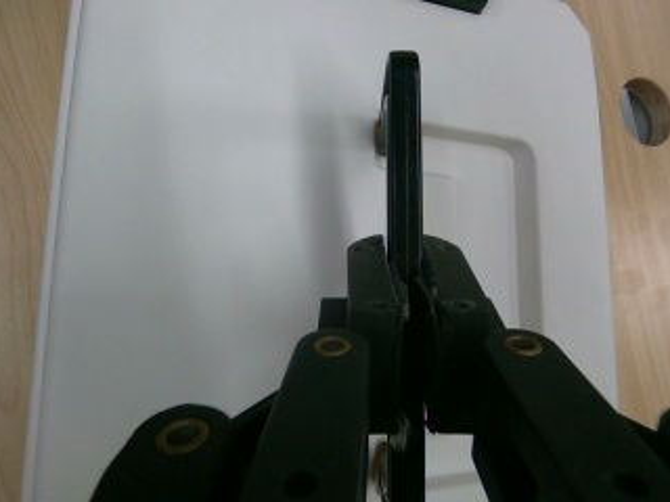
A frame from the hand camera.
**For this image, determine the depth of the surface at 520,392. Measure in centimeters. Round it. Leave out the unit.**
6

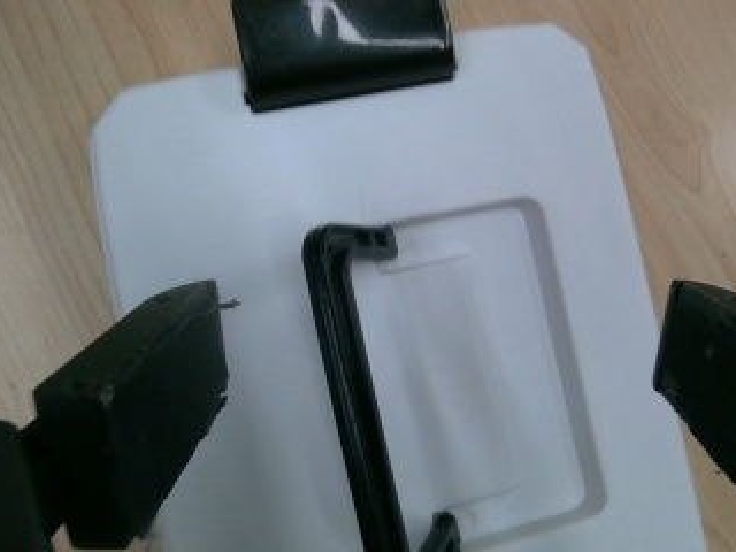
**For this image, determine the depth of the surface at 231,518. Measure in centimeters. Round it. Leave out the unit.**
16

